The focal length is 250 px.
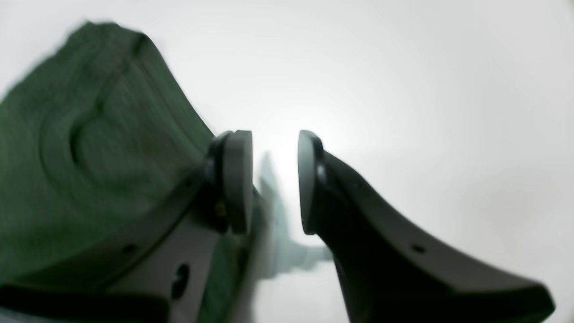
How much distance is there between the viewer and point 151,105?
189 millimetres

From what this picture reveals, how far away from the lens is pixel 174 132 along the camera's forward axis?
0.187 metres

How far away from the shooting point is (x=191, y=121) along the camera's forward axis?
0.606 ft

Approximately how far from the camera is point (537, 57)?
0.602 feet

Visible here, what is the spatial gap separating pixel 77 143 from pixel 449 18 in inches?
11.74

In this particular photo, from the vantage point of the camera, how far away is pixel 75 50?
0.189 m

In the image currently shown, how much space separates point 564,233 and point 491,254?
2.46 inches

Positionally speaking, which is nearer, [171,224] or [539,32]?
[171,224]

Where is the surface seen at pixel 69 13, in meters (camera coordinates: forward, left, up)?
(0.188, 0.169, 0.116)

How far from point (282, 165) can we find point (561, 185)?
217 millimetres

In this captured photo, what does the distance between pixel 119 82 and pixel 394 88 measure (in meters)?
0.211

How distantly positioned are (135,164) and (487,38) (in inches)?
11.06

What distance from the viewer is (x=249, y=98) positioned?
0.597ft

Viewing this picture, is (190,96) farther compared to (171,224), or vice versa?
(190,96)

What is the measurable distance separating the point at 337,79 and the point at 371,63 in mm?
29

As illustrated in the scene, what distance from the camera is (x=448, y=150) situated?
0.612ft

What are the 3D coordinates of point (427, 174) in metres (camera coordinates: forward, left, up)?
(0.186, -0.107, -0.010)

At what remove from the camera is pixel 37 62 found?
0.186 meters

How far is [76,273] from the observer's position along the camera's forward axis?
47mm

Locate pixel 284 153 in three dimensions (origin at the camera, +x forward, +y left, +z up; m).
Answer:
(0.182, 0.001, 0.006)

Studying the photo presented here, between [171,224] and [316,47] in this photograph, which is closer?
[171,224]
